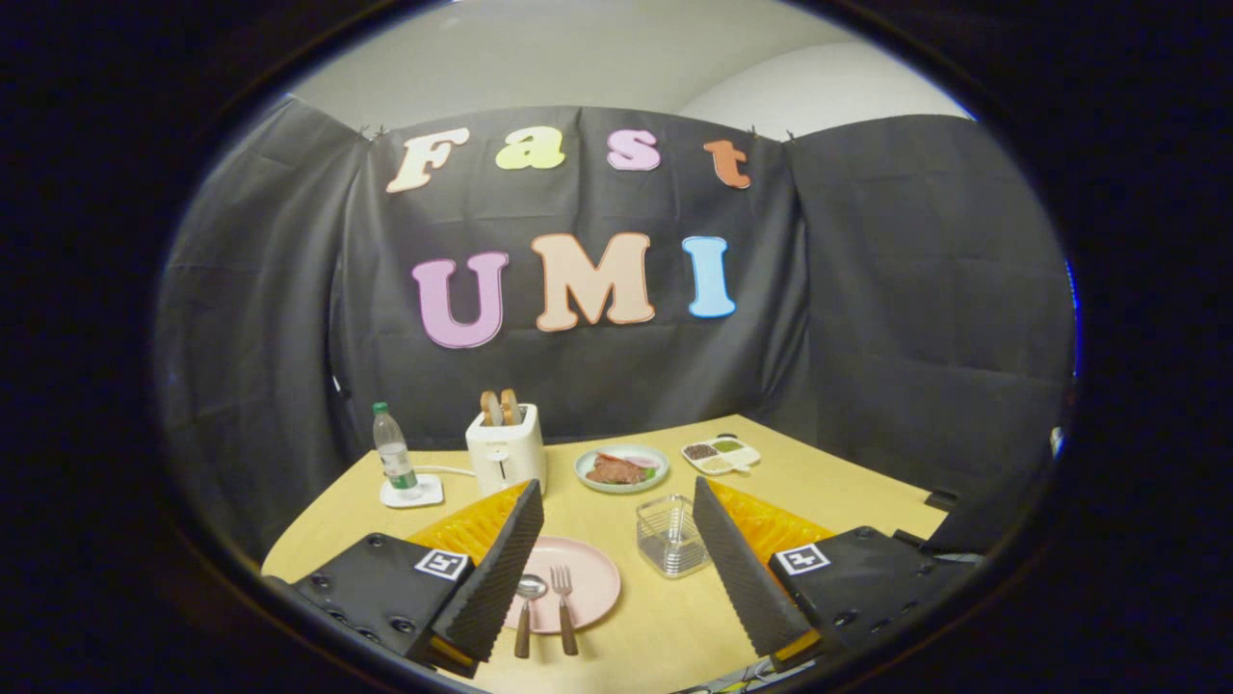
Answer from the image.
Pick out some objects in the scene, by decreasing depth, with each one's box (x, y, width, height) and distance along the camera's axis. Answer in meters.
colorful letter decoration: [682, 236, 54, 82], 0.972 m
colorful letter decoration: [703, 140, 48, 49], 0.933 m
colorful letter decoration: [531, 232, 123, 100], 0.907 m
colorful letter decoration: [607, 129, 54, 42], 0.864 m
colorful letter decoration: [496, 126, 69, 44], 0.799 m
colorful letter decoration: [411, 252, 98, 97], 0.792 m
plate of steak: [575, 444, 94, 50], 0.581 m
white square coaster: [380, 474, 64, 34], 0.531 m
white toaster: [465, 404, 81, 92], 0.474 m
green plastic bottle: [373, 402, 45, 89], 0.451 m
fork: [550, 566, 28, 89], 0.320 m

